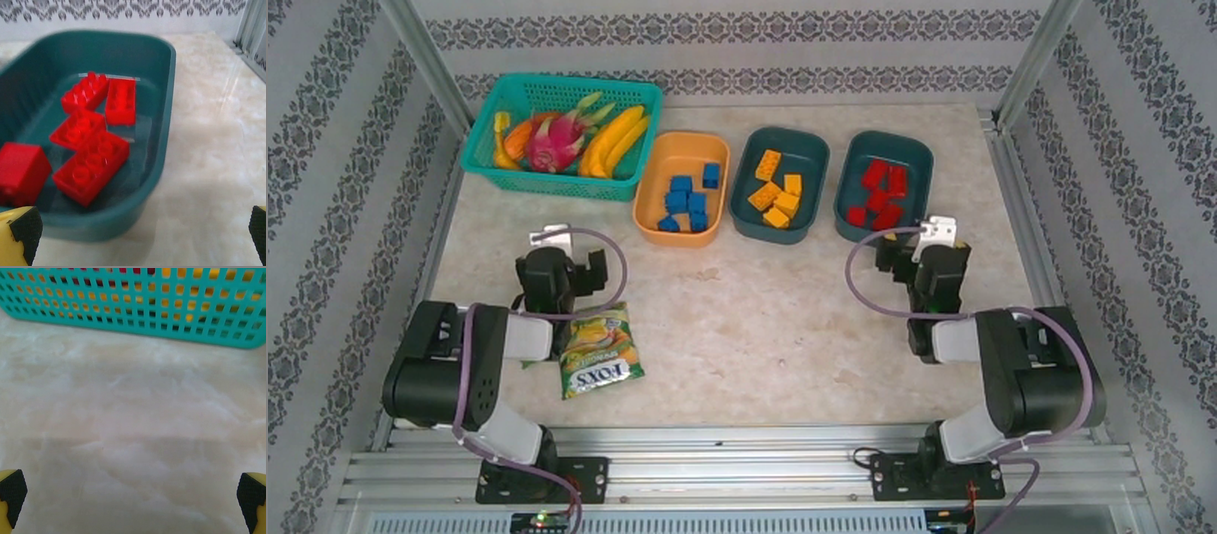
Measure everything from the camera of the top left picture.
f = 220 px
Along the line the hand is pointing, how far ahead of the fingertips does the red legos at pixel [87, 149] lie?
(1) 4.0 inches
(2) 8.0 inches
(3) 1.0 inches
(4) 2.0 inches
1
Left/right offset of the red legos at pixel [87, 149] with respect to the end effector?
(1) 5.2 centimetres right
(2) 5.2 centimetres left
2
